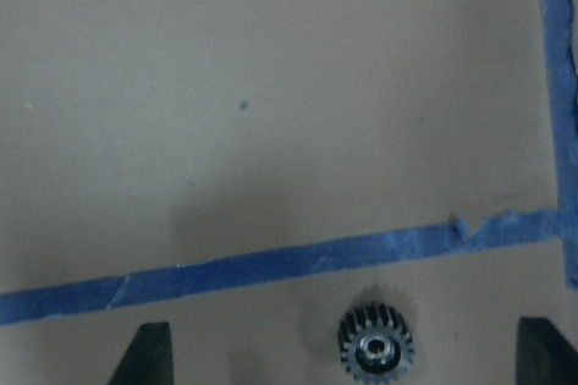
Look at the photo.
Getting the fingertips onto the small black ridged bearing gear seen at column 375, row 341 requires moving 1cm to the right, 1cm down and 0cm forward.
